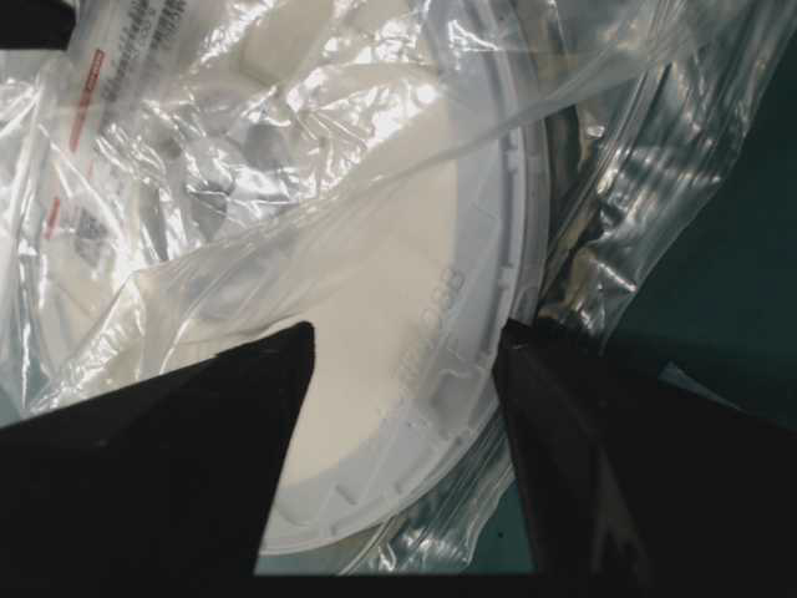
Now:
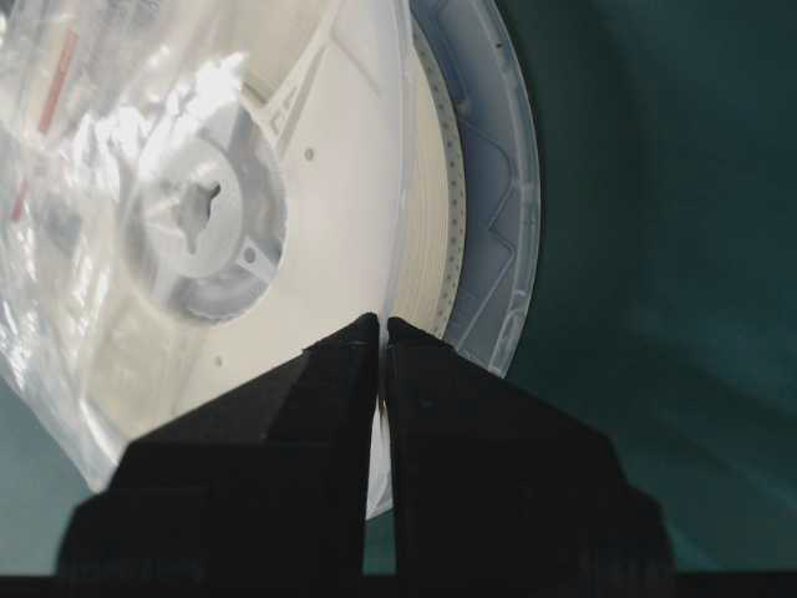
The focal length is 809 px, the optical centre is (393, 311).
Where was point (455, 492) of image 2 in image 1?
on the gripper
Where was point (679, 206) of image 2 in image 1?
out of view
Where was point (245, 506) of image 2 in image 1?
on the gripper
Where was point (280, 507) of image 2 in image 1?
on the gripper
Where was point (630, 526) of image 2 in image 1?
on the gripper
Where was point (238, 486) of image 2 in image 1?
on the gripper
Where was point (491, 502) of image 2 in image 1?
on the gripper
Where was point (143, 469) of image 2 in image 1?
on the gripper
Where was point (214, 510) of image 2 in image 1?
on the gripper
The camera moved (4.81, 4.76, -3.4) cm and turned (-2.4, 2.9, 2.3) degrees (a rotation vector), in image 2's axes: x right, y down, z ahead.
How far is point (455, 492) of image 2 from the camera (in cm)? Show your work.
Match in image 1: it moves with the camera, so can't triangulate
Depth ≈ 7.8 cm
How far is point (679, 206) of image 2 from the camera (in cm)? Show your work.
Match in image 1: out of view, so can't triangulate
Depth ≈ 14.1 cm
